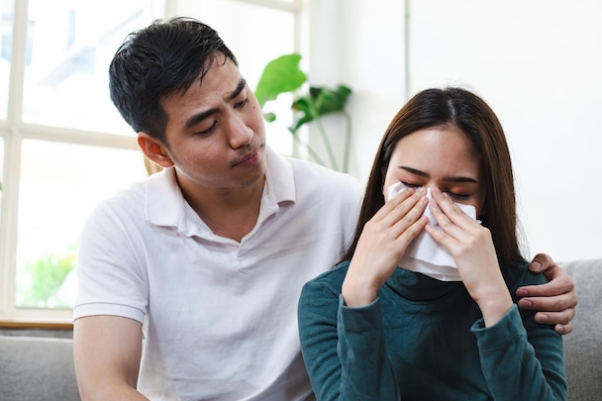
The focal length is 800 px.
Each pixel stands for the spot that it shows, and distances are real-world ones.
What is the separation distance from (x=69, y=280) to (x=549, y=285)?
257 centimetres

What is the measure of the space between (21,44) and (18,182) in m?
0.60

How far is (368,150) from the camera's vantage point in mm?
3852

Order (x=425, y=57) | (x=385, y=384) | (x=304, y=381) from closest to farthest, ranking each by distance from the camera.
(x=385, y=384)
(x=304, y=381)
(x=425, y=57)

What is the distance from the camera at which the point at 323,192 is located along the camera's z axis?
1.78m

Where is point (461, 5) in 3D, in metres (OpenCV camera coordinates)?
(0.66, -0.80, 3.30)

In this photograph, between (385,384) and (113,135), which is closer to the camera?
(385,384)

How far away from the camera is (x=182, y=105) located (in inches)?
65.6

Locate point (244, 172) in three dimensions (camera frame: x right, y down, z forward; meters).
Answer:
(-0.12, -0.06, 1.65)

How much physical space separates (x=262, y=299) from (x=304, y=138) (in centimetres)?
254

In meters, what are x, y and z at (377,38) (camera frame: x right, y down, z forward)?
(0.37, -0.78, 3.87)

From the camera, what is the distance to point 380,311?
1.28 m

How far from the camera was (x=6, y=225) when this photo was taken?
3287 mm

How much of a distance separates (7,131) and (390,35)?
1.76 m

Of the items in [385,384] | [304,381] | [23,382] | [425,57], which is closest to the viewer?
[385,384]

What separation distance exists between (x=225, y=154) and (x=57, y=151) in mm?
2075

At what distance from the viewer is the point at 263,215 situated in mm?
1715

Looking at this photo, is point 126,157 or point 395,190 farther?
point 126,157

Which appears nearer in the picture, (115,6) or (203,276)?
(203,276)

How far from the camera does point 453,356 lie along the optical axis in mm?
1385

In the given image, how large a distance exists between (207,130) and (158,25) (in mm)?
278

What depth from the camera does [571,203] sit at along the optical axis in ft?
9.03

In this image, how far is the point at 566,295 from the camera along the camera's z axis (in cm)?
137
